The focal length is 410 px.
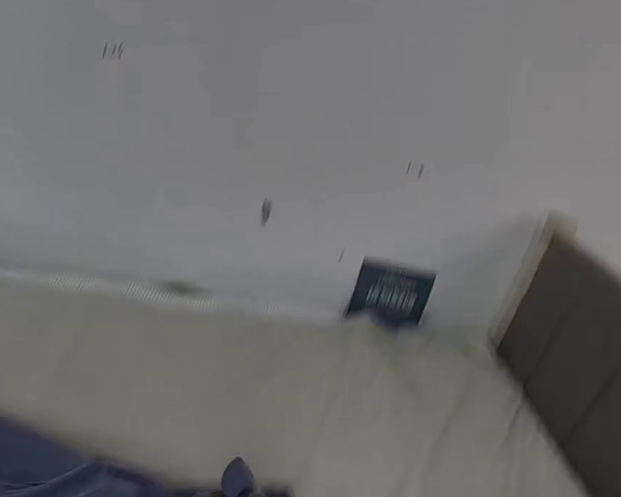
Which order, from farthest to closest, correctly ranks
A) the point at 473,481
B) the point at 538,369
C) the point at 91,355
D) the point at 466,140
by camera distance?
the point at 466,140 > the point at 538,369 > the point at 91,355 > the point at 473,481

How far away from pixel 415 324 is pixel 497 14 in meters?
0.694

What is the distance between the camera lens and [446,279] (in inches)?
35.56

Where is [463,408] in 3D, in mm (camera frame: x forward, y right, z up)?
(616, 261, -250)

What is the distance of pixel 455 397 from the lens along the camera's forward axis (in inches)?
25.29

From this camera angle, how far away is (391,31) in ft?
2.321

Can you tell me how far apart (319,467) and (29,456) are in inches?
13.25

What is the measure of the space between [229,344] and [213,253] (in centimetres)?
25.8

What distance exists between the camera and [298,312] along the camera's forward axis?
790 mm

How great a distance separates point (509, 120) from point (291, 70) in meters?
0.448

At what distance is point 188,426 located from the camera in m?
0.449

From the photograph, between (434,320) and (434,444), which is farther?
(434,320)

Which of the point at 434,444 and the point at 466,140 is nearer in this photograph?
the point at 434,444

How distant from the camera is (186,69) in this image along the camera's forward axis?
699 mm

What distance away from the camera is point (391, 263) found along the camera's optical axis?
87.7 cm

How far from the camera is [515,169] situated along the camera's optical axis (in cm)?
82.3

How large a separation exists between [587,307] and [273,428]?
585mm

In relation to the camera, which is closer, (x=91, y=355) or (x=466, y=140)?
(x=91, y=355)

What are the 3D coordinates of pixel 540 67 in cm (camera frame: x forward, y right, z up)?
(74.3, 49.1, 39.2)

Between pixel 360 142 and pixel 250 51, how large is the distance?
263mm

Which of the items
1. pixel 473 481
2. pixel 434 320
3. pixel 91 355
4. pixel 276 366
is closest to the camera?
pixel 473 481

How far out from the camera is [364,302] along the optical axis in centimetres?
90.2

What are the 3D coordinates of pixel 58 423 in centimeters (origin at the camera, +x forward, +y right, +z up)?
(38.8, -29.6, -20.1)
